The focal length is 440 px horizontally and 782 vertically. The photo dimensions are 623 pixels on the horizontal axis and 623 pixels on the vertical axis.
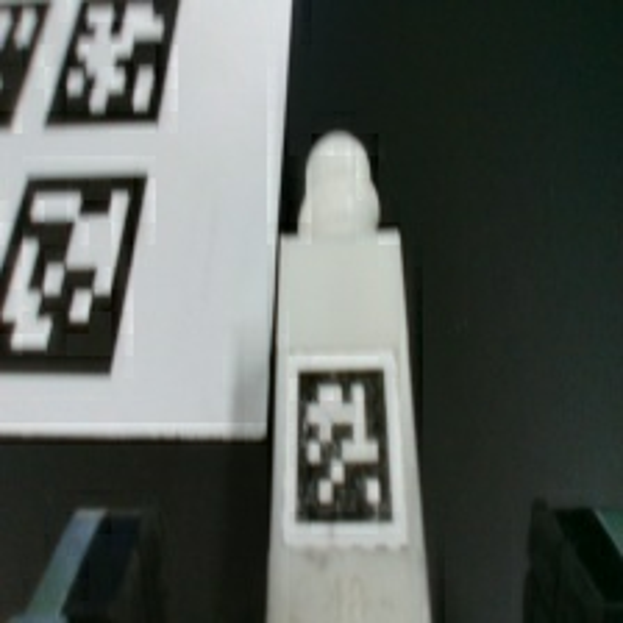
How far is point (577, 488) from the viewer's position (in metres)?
0.116

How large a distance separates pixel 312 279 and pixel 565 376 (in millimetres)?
77

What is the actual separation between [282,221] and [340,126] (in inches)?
1.31

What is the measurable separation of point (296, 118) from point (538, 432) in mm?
103

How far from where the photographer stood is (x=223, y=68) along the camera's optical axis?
0.592ft

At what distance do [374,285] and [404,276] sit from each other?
0.129ft

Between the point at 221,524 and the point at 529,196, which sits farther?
the point at 529,196

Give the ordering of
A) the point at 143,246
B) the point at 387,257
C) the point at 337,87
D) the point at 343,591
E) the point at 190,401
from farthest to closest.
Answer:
the point at 337,87
the point at 143,246
the point at 190,401
the point at 387,257
the point at 343,591

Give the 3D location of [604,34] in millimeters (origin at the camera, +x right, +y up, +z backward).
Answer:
(116, 61, -176)

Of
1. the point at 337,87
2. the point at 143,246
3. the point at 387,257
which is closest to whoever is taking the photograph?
the point at 387,257

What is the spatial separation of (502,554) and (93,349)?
12.3 centimetres

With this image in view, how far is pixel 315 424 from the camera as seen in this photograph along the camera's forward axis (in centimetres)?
9.5

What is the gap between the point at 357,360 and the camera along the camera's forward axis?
0.099 metres

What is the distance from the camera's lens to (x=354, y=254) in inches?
4.28

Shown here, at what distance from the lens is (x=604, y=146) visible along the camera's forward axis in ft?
0.511

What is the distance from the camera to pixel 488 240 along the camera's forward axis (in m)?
0.145

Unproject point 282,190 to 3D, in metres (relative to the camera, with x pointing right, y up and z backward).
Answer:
(-0.012, 0.023, -0.157)

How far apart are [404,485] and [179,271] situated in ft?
0.295

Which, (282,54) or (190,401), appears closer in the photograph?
(190,401)

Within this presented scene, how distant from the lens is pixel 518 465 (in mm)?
119

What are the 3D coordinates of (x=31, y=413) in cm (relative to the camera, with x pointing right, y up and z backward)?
(-8.5, -1.8, -13.2)

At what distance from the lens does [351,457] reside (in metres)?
0.092
